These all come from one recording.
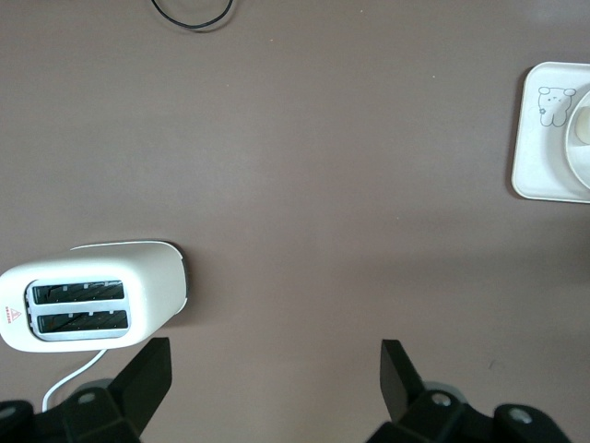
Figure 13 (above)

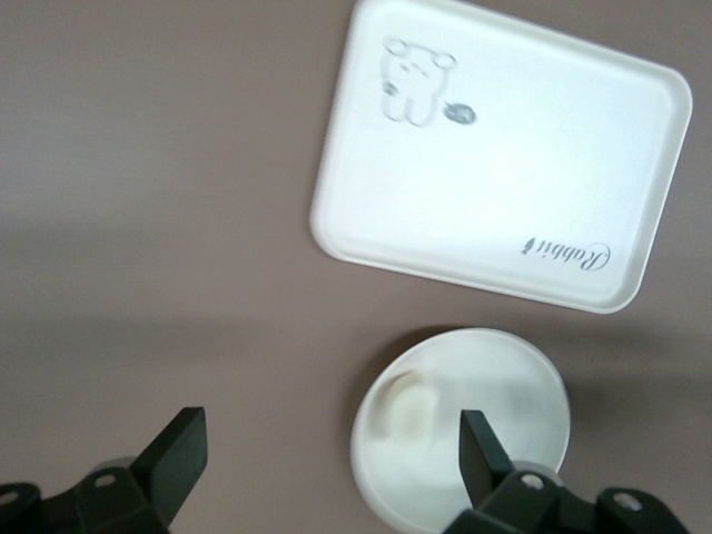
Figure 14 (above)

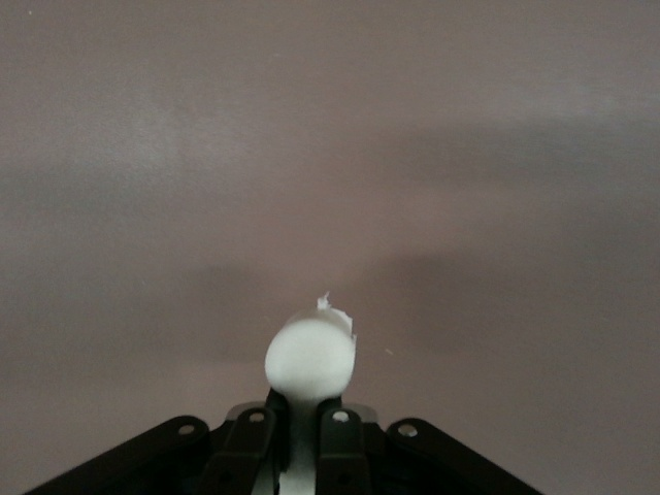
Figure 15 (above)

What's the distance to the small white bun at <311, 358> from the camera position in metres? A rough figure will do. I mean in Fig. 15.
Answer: The depth is 0.13 meters.
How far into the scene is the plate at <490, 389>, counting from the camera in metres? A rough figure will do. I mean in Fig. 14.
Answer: I'd estimate 0.40 meters.
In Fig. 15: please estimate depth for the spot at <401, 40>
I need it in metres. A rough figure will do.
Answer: The depth is 0.22 meters.
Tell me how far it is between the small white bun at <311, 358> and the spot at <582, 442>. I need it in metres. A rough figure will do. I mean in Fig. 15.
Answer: Close to 0.24 meters.
